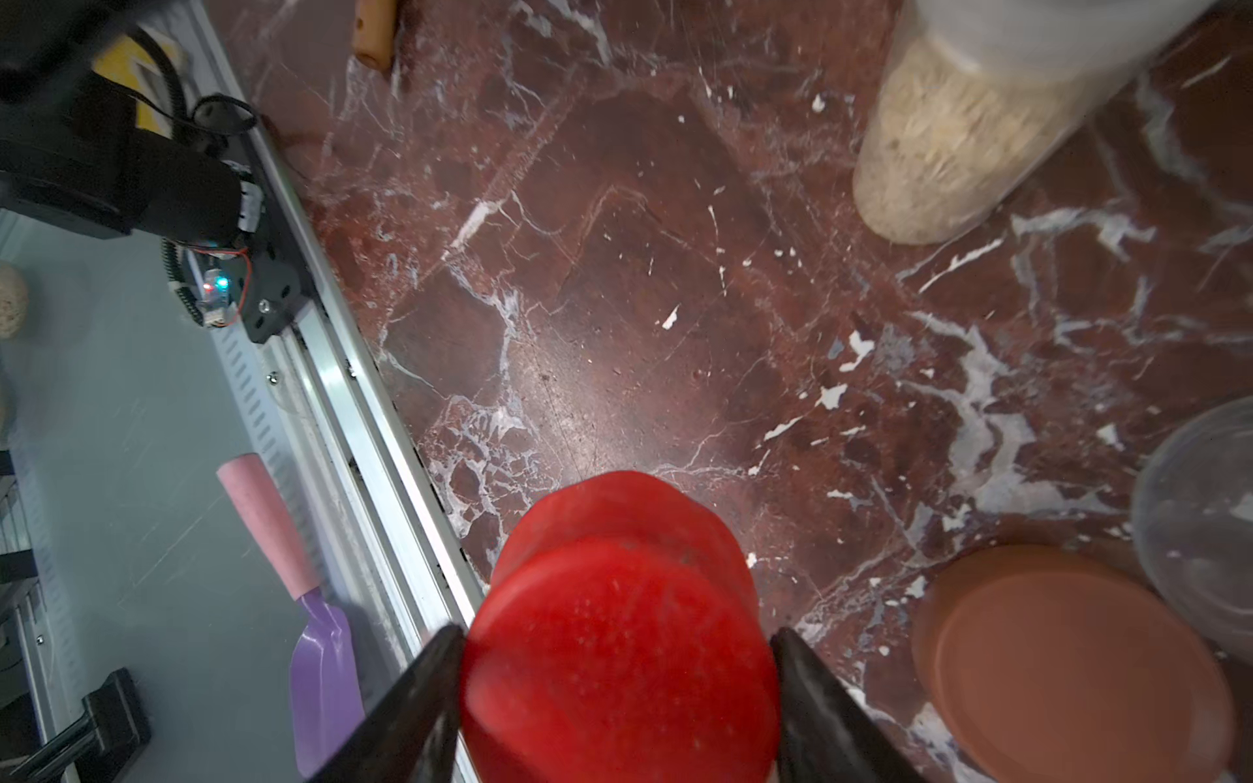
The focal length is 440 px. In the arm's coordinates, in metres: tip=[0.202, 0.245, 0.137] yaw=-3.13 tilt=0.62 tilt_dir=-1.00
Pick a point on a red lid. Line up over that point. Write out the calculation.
Red lid: at (621, 650)
Spot straight below the gripper: (710, 517)
Gap right in the picture ≈ 0.009 m, ignoring height (the point only appears left of the landing spot because of the viewpoint)
Gap up in the picture ≈ 0.009 m, ignoring height (the point only appears below the landing spot because of the viewpoint)
Picture right, in the arm's axes = (cos(yaw), sin(yaw)) = (cos(-3.13), sin(-3.13)) = (-1.000, -0.012)
Picture up, in the arm's axes = (-sin(yaw), cos(yaw)) = (0.012, -1.000)
Move = gap right × picture right + gap up × picture up = 0.009 × (-1.000, -0.012) + 0.009 × (0.012, -1.000) = (-0.009, -0.009) m
New position = tip + move = (0.202, 0.245) + (-0.009, -0.009) = (0.193, 0.236) m
Distance to move = √((-0.009)² + (-0.009)²) = 0.013 m
Already lined up (within 0.02 m)? 0.013 < 0.02, so yes
